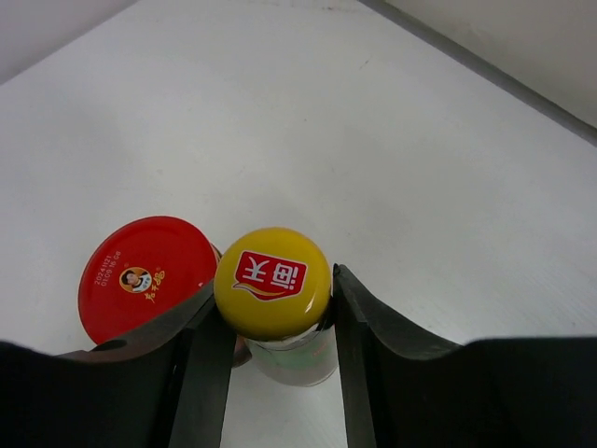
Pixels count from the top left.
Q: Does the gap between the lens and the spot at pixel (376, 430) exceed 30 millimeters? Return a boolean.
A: True
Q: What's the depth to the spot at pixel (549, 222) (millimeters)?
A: 290 millimeters
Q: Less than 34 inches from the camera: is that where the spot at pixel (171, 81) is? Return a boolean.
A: True
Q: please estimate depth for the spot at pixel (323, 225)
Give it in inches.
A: 12.2 inches
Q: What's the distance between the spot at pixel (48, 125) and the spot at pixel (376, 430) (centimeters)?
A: 46.3 centimeters
